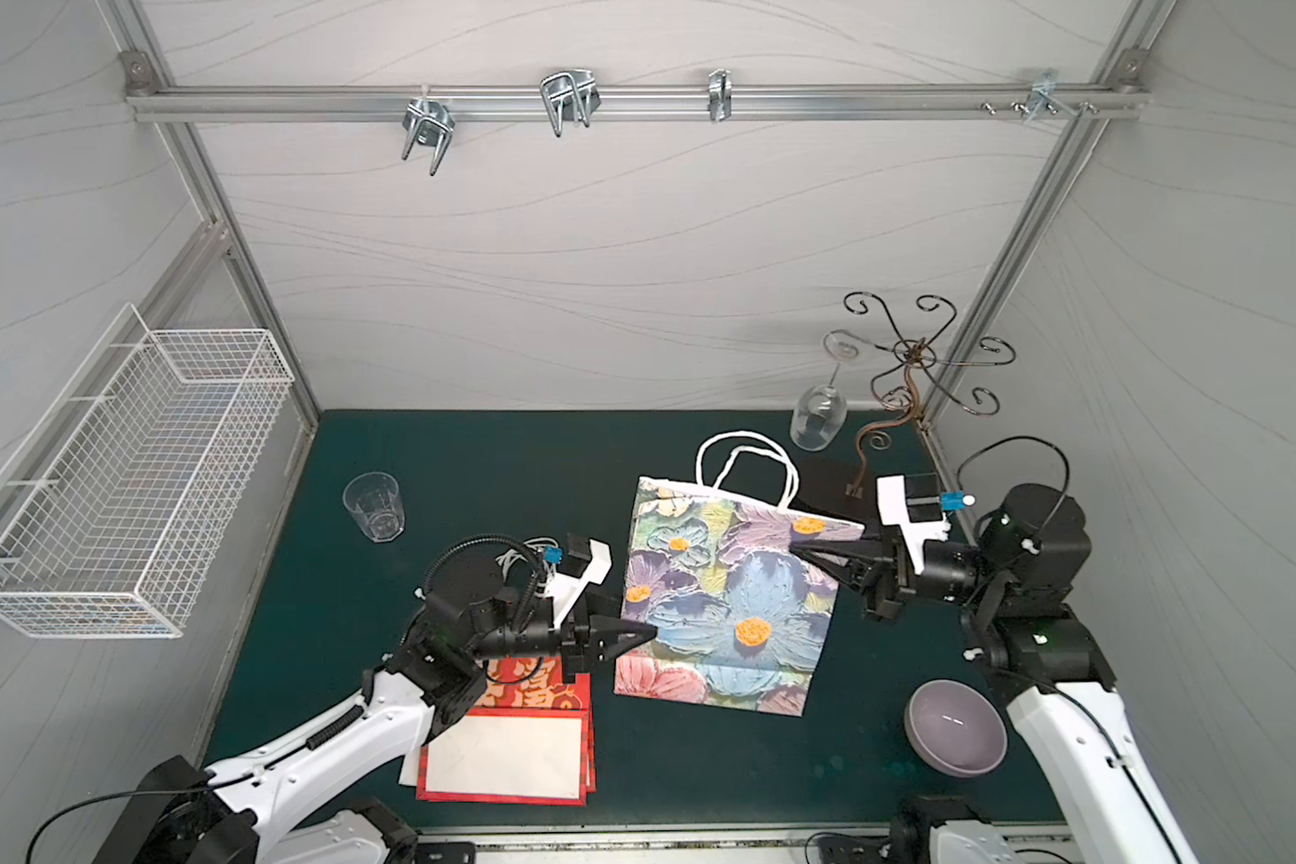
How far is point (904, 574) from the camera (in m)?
0.567
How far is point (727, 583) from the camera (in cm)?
64.6
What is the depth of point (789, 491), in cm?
56.5
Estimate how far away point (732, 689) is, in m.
0.707
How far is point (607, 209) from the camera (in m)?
0.960
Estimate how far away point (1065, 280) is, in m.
0.927
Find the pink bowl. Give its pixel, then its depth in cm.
(952, 727), 84.6 cm
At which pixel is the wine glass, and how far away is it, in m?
(819, 413), 0.954 m
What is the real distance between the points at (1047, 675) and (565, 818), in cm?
55.6
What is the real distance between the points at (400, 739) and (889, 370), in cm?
71.9
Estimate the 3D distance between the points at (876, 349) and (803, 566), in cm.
38.4
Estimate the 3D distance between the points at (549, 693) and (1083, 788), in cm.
57.6
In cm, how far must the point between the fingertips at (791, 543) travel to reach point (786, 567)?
3.0
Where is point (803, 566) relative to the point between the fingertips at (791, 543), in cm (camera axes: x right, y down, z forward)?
1.6, 2.3, 1.3
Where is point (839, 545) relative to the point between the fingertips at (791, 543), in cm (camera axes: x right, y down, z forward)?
3.5, -0.1, -2.8
